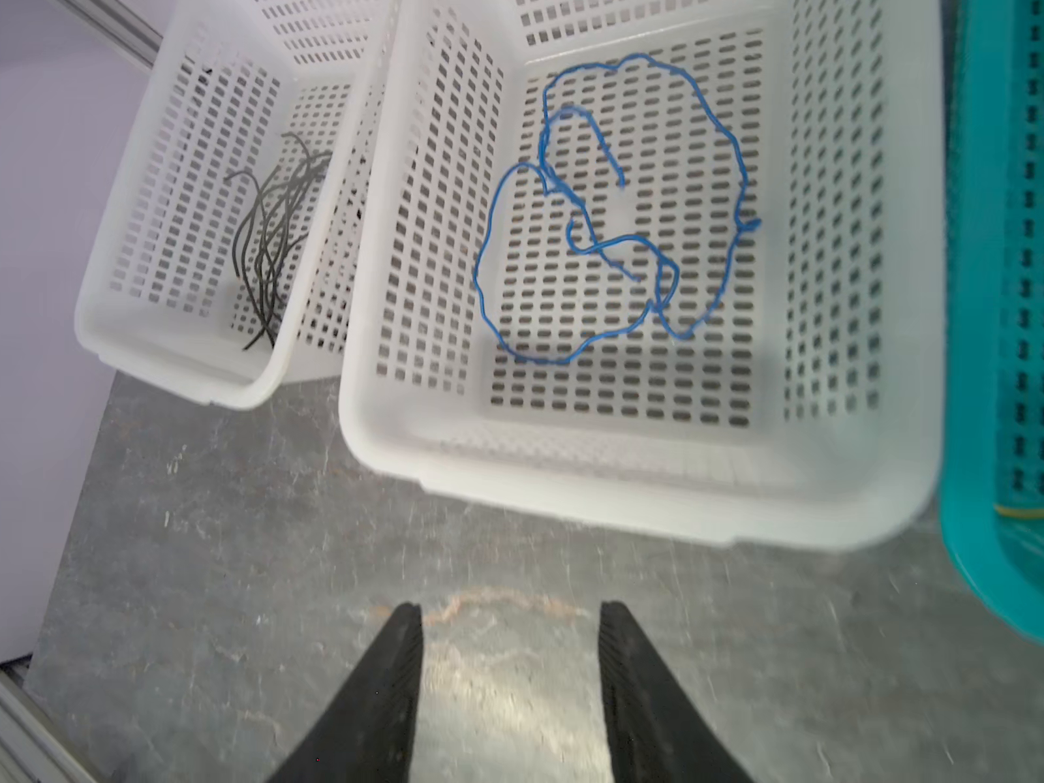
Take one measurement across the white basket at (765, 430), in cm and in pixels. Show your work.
Actual span ≈ 26.3 cm
Edges: (358, 274), (944, 274)
Span in the image = 944 - 358 = 586 px
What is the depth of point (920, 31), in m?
0.168
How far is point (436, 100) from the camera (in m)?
0.300
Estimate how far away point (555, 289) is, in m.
0.316
